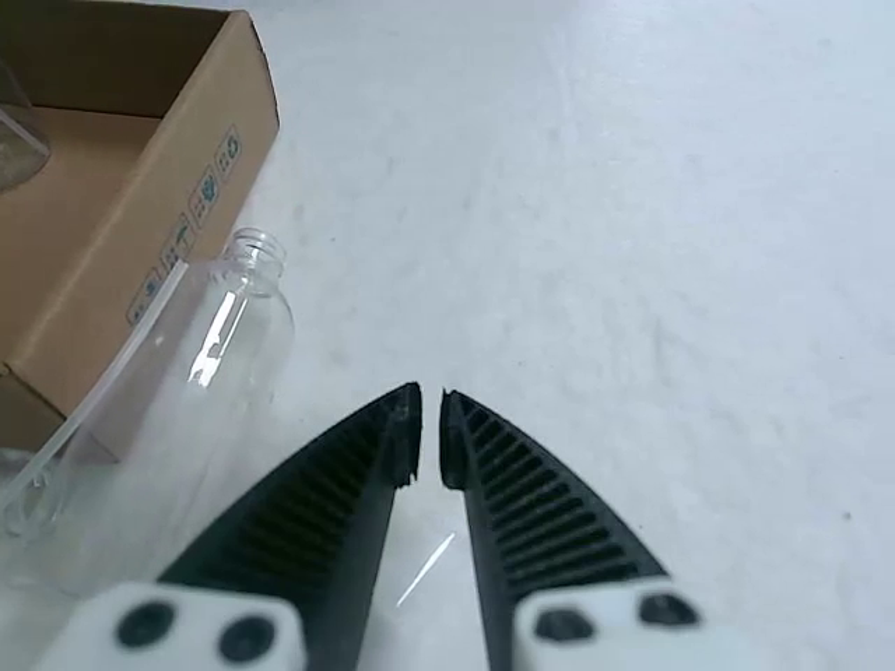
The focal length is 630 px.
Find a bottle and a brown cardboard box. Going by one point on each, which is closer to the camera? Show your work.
Bottle: pixel (162, 455), depth ≈ 17.8 cm
Brown cardboard box: pixel (154, 98), depth ≈ 25.0 cm
Comparison: 17.8 < 25.0
Answer: bottle
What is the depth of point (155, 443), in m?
0.180
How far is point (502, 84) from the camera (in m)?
0.276
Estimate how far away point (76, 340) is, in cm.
15.3
